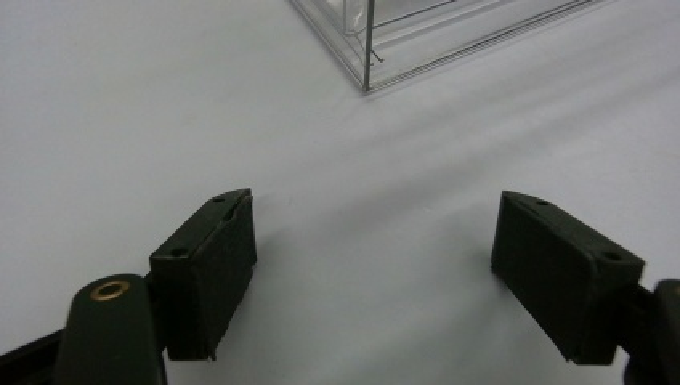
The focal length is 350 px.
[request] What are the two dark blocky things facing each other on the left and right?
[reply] The gripper's fingers
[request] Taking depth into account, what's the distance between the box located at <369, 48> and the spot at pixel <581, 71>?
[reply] 9.0 cm
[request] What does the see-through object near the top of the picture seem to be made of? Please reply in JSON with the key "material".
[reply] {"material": "clear plastic"}
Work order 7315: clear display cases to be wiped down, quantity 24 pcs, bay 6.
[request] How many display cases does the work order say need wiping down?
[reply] 24 pcs
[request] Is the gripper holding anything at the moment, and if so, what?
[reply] Nothing, it's empty
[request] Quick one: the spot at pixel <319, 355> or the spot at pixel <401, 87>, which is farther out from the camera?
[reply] the spot at pixel <401, 87>
